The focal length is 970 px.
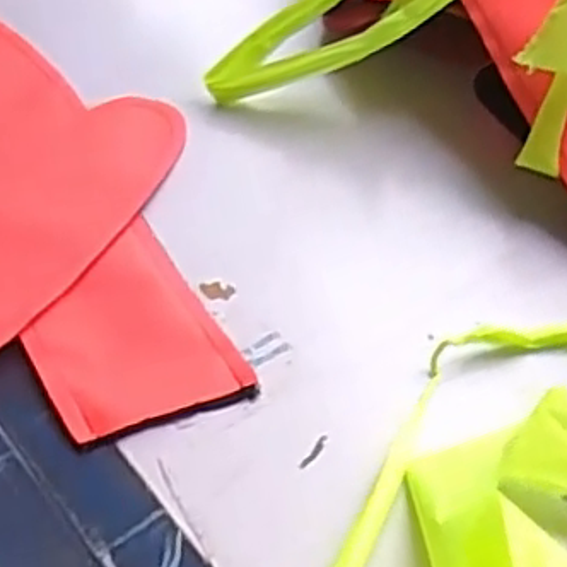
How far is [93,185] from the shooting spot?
592mm

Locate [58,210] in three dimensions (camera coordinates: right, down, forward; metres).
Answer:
(-0.129, -0.043, 0.574)

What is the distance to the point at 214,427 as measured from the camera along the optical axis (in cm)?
51.0

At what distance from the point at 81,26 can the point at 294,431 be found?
26.68 inches

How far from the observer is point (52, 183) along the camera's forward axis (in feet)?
1.942

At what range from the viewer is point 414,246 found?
697mm

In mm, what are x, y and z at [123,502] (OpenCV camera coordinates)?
(-74, 102, 480)

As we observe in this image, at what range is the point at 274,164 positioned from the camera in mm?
684

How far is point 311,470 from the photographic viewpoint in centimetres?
49.1

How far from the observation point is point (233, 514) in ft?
1.564

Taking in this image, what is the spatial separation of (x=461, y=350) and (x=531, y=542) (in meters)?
0.127

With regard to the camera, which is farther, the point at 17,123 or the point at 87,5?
the point at 87,5

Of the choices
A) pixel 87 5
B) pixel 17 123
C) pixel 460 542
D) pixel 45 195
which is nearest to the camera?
pixel 460 542

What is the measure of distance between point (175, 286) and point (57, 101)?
0.176 m

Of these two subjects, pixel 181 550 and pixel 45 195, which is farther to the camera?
pixel 45 195

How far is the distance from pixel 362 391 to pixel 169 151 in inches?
7.98

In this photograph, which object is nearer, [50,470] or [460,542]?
[460,542]

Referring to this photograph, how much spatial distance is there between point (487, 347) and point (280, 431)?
0.122 meters

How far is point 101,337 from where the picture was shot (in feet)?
1.739

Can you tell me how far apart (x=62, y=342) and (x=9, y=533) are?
0.332 feet

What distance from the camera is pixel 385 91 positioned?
25.81 inches

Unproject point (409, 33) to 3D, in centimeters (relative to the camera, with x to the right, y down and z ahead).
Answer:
(8.2, -16.4, 62.2)

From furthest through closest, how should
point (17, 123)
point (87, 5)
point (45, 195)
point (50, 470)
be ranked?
point (87, 5) → point (17, 123) → point (45, 195) → point (50, 470)
